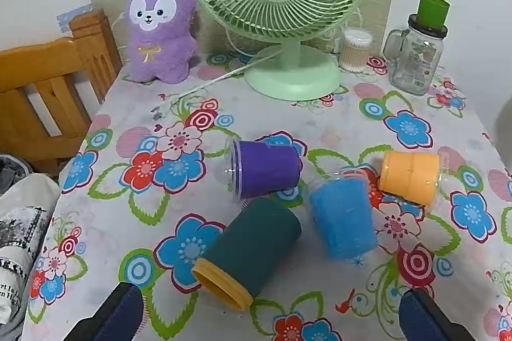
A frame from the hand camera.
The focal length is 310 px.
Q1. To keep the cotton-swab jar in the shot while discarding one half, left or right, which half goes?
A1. left

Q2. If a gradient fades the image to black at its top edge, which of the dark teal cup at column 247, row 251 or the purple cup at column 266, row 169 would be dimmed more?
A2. the purple cup

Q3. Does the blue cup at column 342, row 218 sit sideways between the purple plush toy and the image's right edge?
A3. yes

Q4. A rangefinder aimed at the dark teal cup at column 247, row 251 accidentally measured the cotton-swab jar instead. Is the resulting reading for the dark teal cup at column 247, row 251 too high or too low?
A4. too high

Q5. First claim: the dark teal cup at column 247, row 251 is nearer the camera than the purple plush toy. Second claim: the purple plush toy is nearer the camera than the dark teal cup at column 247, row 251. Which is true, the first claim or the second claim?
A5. the first claim

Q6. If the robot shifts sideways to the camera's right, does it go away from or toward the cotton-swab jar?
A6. toward

